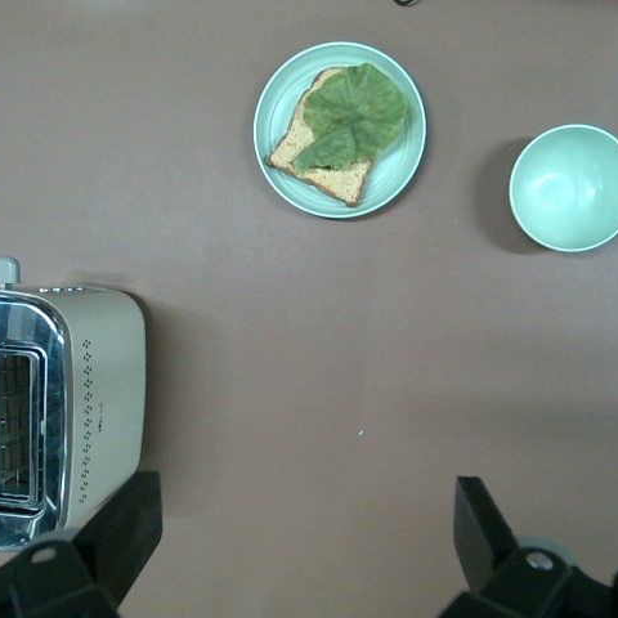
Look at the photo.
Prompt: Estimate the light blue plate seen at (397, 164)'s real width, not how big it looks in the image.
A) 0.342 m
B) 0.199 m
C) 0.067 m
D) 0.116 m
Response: B

